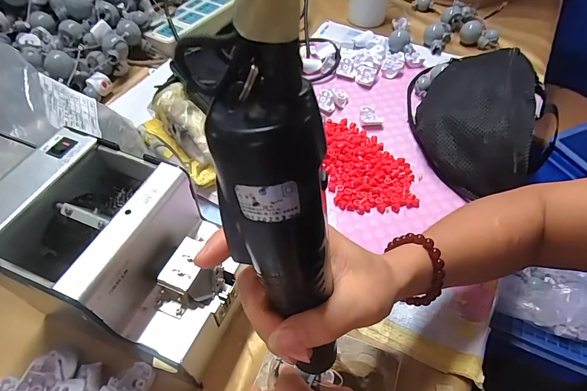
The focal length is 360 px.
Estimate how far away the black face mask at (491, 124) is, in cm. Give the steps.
Edges: (454, 59), (514, 188)
Physical size ≈ 18.7 cm
Size in the image = √((514 - 454)² + (188 - 59)²) = 142 px
Depth = focal length · physical size / size in the image = 360 · 18.7 / 142 = 47.4 cm
